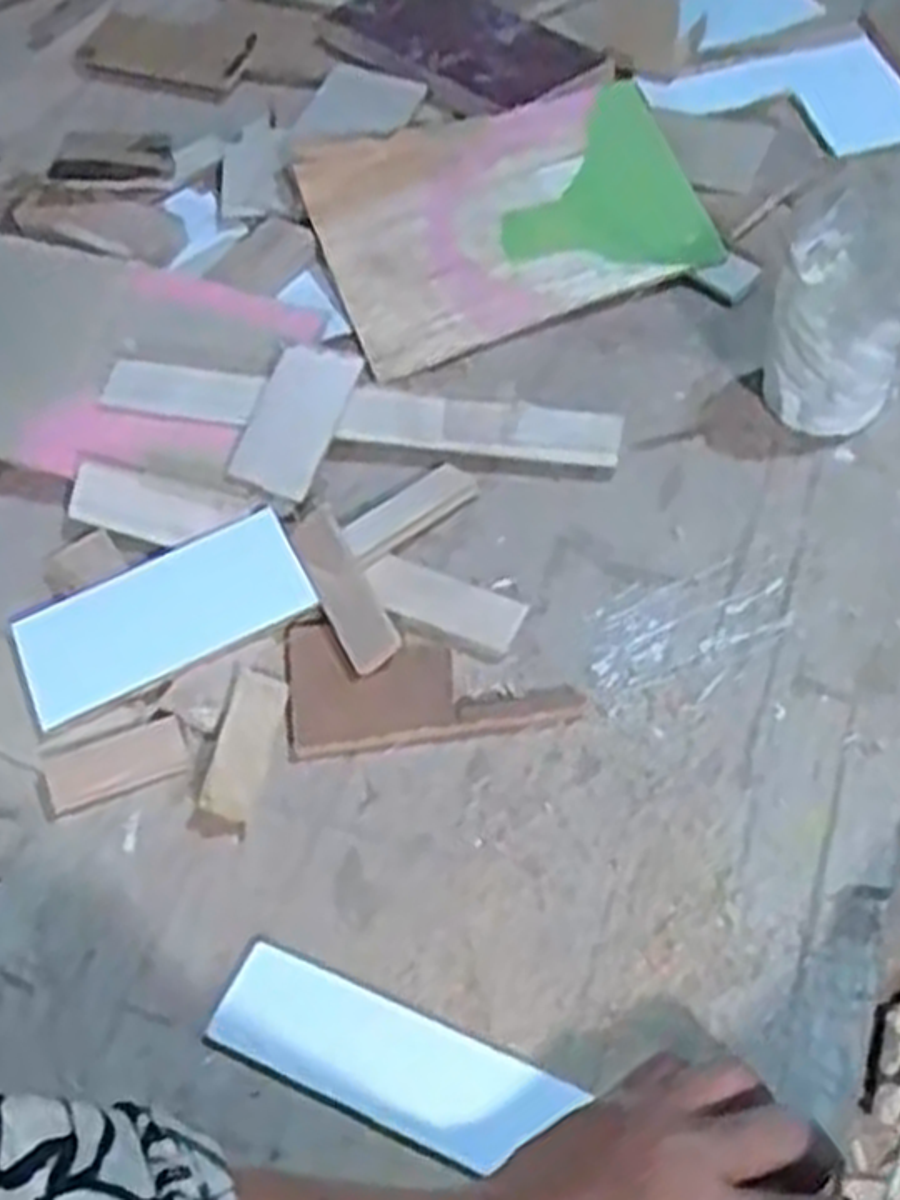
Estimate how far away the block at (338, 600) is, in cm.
61.0
